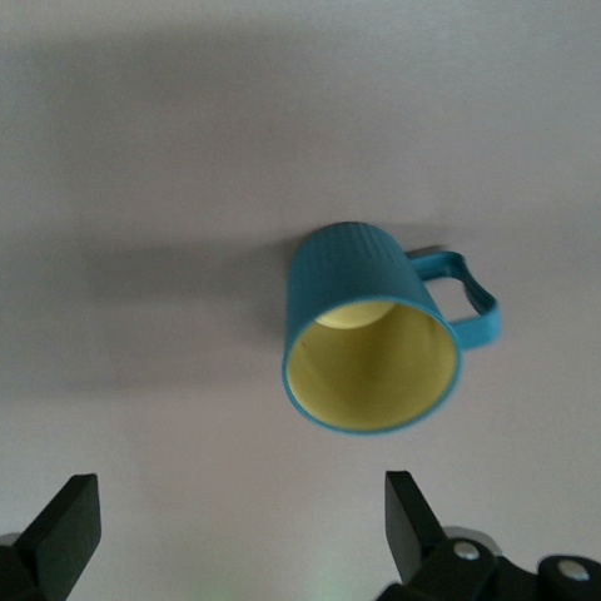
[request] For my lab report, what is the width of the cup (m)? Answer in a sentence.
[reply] The real-world width of the cup is close to 0.100 m.
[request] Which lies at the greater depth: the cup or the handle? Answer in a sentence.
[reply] Between the cup and the handle, the one lying at greater depth is the cup.
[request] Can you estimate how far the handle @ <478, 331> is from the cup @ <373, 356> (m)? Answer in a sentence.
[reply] Measured in 3D, the distance from the cup @ <373, 356> to the handle @ <478, 331> is 0.073 m.
